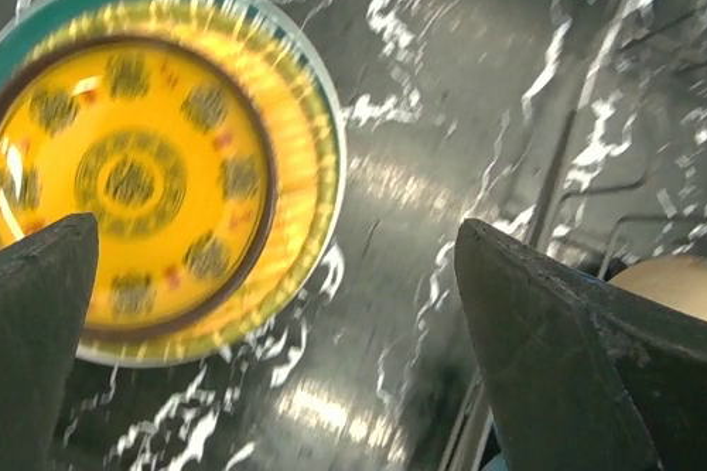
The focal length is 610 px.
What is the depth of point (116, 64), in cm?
31.0
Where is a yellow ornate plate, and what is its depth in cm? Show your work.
Location: (120, 133)
Edges: (8, 83), (244, 278)
Apparent size = √((244 - 8)² + (278 - 83)²) = 306 px
True size ≈ 15.0 cm
Distance from the camera = focal length · true size / apparent size = 610 · 15.0 / 306 = 29.9 cm
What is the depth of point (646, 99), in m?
0.337
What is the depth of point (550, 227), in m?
0.328
